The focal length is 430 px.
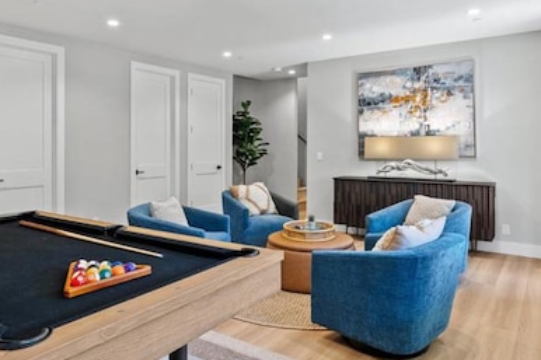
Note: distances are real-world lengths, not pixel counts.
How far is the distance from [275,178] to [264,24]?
4.59 meters

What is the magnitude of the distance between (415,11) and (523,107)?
1.90 metres

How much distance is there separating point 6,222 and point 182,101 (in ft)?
12.1

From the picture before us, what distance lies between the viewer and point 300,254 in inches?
138

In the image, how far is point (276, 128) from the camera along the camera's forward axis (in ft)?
27.9

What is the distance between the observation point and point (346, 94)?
600 cm

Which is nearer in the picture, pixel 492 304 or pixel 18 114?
pixel 492 304

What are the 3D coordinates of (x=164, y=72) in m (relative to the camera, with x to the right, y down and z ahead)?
(-1.46, -1.49, 5.82)

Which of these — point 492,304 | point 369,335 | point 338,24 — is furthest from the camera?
point 338,24

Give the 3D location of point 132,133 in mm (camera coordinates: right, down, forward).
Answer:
(-1775, -601, 5445)

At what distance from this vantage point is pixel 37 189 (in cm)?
454

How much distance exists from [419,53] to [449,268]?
355 cm

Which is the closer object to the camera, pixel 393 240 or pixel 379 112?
pixel 393 240

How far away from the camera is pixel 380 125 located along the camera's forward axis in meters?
5.70

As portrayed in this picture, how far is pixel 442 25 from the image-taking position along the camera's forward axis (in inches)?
172

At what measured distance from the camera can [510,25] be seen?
14.6 ft

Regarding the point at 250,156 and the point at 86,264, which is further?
the point at 250,156

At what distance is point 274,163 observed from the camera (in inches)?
337

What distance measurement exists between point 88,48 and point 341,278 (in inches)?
157

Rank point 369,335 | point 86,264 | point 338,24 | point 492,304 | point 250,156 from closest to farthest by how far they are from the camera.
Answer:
1. point 86,264
2. point 369,335
3. point 492,304
4. point 338,24
5. point 250,156

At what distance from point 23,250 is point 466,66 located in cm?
491

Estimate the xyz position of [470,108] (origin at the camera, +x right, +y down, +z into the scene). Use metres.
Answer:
(2.32, -0.85, 5.11)

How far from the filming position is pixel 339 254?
2.65 meters
